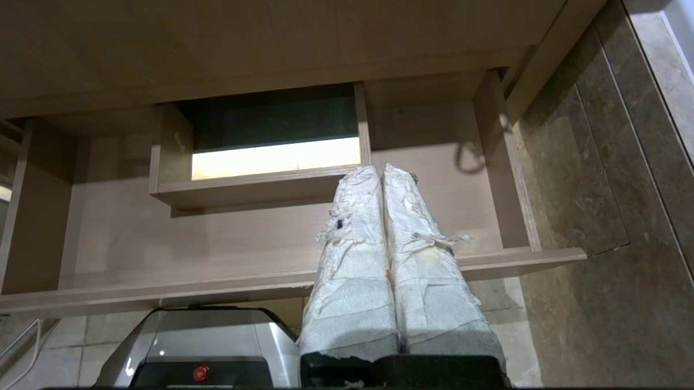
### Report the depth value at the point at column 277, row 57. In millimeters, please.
I'd say 592 millimeters.

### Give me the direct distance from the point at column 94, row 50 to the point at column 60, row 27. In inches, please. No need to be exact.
Close to 2 inches.

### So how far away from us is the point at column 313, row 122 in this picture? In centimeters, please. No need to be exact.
About 89 centimeters from the camera.

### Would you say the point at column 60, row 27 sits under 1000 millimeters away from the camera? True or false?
true

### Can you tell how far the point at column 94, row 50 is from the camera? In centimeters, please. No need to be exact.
The camera is 54 centimeters from the point at column 94, row 50.

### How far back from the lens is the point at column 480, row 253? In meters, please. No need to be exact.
Its depth is about 0.74 meters.

